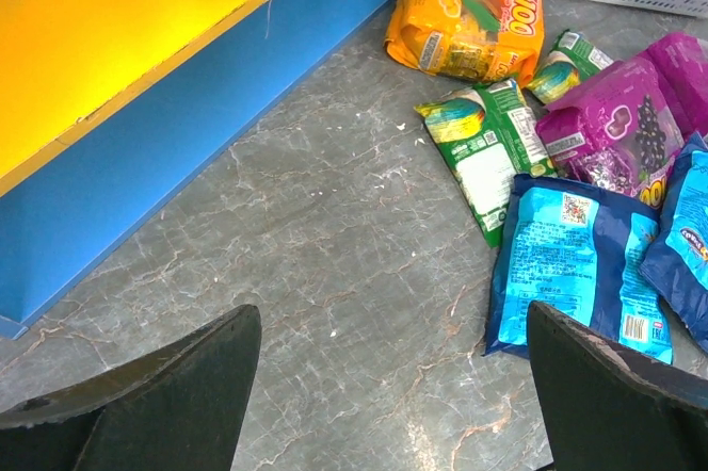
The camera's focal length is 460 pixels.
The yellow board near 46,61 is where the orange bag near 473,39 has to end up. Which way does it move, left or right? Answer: left
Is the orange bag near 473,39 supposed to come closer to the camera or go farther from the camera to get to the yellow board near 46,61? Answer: closer
